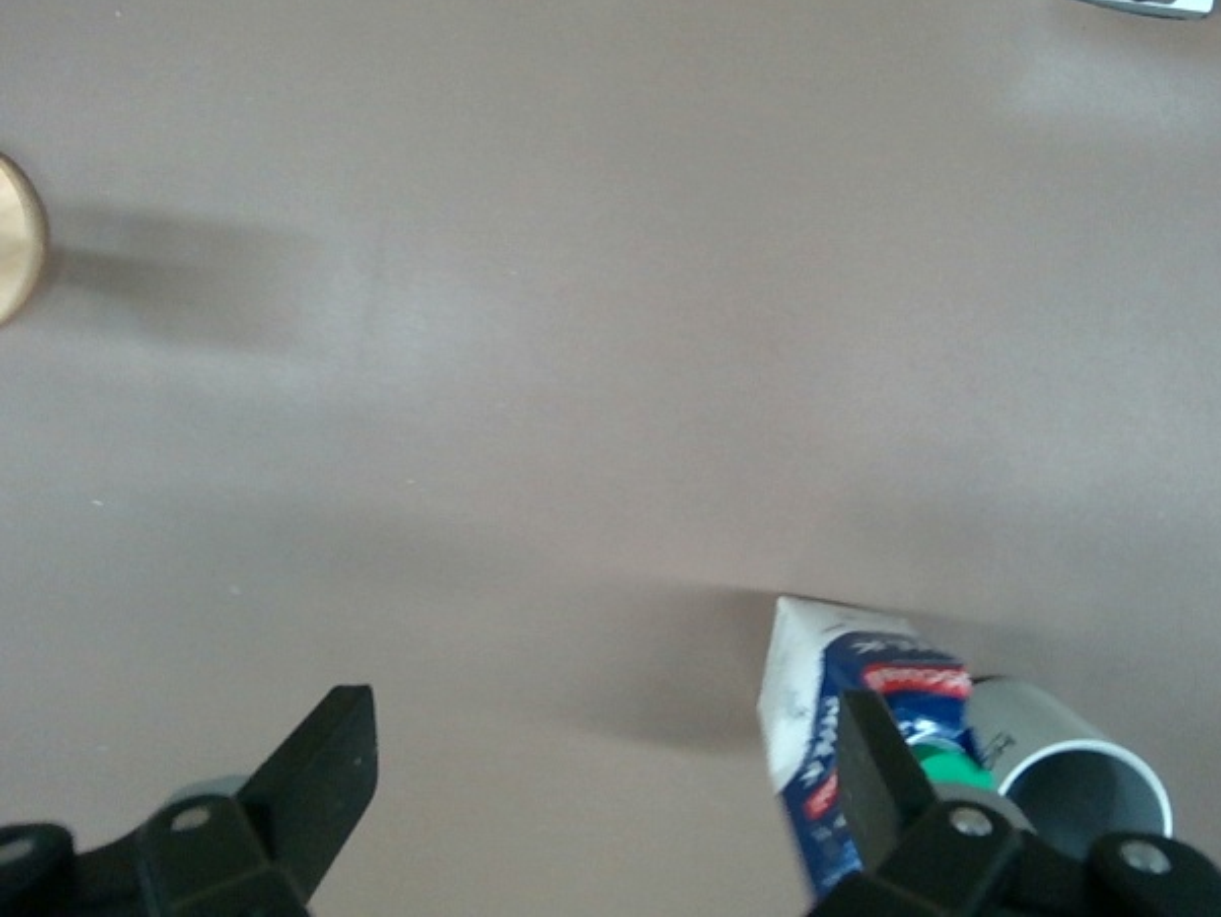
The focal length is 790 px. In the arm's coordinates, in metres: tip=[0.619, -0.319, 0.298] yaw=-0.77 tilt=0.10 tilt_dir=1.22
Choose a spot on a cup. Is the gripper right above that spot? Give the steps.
Cup: pixel (1080, 786)
Going straight down, the gripper lands at: (661, 547)
Gap right in the image ~ 0.229 m
Gap up in the image ~ -0.132 m
Image right, in the arm's axes = (cos(yaw), sin(yaw)) = (cos(-0.77), sin(-0.77)) = (0.718, -0.696)
Image up, in the arm's axes = (-sin(yaw), cos(yaw)) = (0.696, 0.718)
Move = gap right * image right + gap up * image up = 0.229 * (0.718, -0.696) + (-0.132) * (0.696, 0.718) = (0.073, -0.254) m
Goal = tip + move = (0.619, -0.319) + (0.073, -0.254) = (0.692, -0.573) m
Distance to move = sqrt(0.073**2 + (-0.254)**2) = 0.264 m
Lined up (within 0.02 m)? 0.264 >= 0.02, so no
